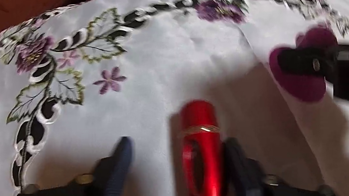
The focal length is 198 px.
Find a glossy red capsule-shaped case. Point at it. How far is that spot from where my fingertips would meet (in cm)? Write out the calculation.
Where the fingertips would meet: at (176, 140), depth ≈ 13.1 cm
Glossy red capsule-shaped case: at (203, 157), depth ≈ 9.9 cm
Ahead = object depth − fingertip depth = 9.9 − 13.1 = -3.2 cm
Right of the fingertips ≈ 1.4 cm
Down from the fingertips ≈ 0.1 cm
Total distance = √(ahead² + right² + down²) = √((-3.2)² + 1.4² + 0.1²) = 3.5 cm
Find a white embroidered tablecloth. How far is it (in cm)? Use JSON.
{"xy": [166, 57], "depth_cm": 17.6}
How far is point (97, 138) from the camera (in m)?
0.131
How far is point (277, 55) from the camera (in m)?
0.127
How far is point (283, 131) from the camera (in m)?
0.130
